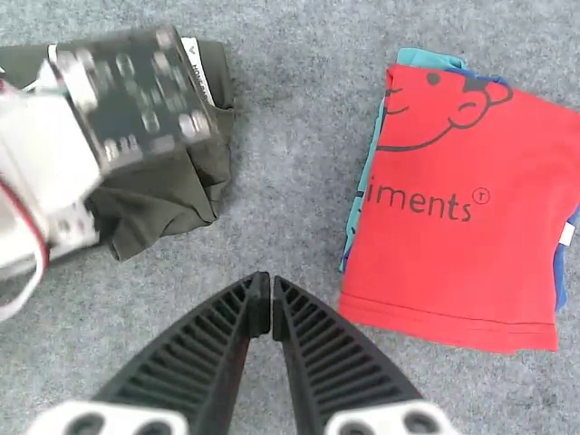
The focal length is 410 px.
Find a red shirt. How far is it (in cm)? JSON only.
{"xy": [472, 197], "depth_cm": 27.4}
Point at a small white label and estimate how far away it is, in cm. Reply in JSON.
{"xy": [565, 233], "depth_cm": 28.0}
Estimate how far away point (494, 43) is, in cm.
33.7
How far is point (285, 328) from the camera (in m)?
0.11
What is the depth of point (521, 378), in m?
0.33
